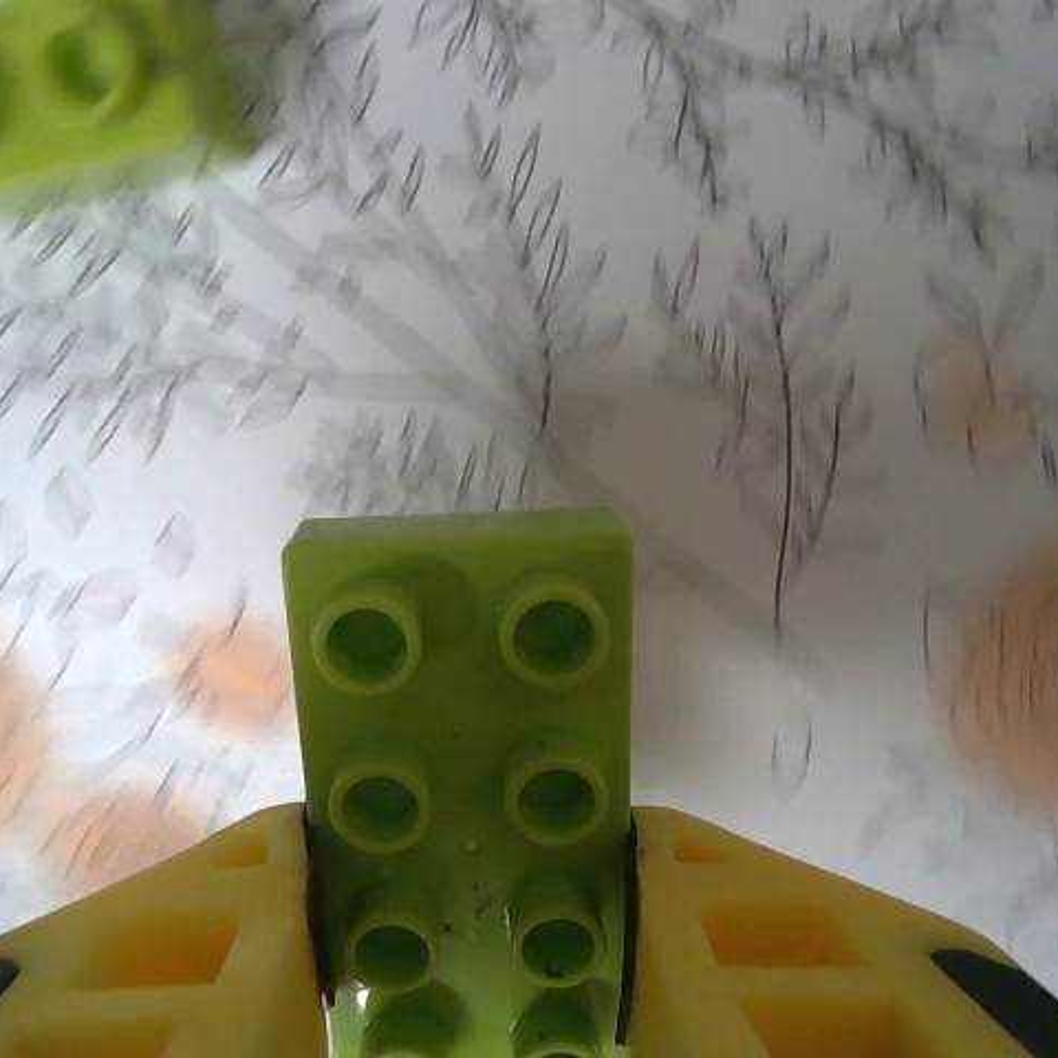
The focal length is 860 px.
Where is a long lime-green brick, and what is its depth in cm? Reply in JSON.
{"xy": [422, 699], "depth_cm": 7.9}
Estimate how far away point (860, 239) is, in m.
0.10
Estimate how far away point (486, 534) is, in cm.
7.6
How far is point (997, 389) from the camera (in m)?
0.10
